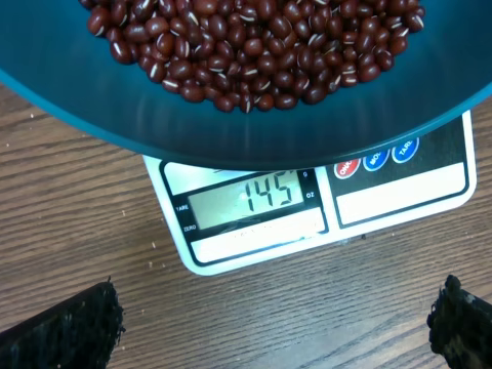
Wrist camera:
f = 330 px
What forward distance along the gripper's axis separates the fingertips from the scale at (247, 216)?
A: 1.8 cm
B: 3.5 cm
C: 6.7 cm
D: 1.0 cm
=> C
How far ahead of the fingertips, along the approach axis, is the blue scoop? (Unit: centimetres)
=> 1.8 cm
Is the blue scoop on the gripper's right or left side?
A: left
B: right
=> A
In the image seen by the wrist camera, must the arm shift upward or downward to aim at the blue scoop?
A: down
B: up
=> B
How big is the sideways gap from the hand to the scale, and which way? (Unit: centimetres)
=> left 1.7 cm
